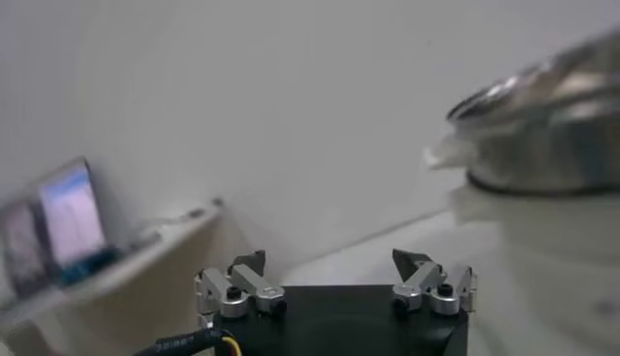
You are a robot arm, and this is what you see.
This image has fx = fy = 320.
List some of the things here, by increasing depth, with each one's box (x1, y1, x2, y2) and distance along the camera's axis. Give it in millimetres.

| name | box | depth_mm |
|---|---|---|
| silver metal pot | [427, 29, 620, 194] | 210 |
| computer monitor | [39, 160, 108, 270] | 811 |
| computer monitor | [0, 195, 54, 304] | 853 |

